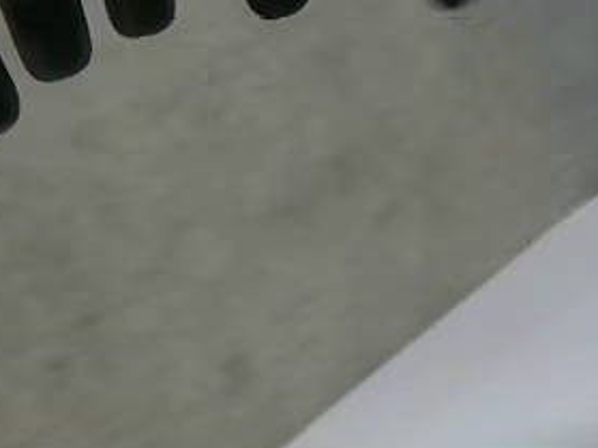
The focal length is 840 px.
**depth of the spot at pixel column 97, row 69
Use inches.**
26.1 inches

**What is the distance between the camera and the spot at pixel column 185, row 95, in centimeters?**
69.4 centimeters

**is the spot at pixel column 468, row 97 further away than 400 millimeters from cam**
yes

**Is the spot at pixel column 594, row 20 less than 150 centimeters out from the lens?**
yes

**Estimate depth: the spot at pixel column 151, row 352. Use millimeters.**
637 millimeters

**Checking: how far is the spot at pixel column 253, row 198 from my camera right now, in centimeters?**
70.4 centimeters

